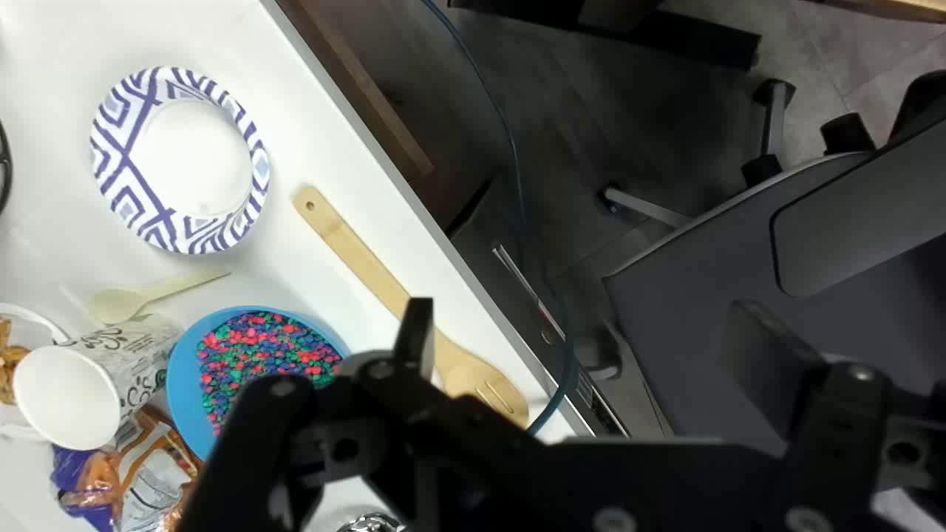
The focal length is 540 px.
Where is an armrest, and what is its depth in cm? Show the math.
Location: (865, 213)
Edge pixels: (847, 172), (890, 259)
Apparent size = √((890 − 847)² + (259 − 172)²) = 97 px
True size ≈ 8.3 cm
Depth = focal length × true size ÷ apparent size = 540 × 8.3 ÷ 97 = 46.2 cm
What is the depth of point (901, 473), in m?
0.114
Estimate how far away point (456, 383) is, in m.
0.488
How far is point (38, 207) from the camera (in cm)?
48.4
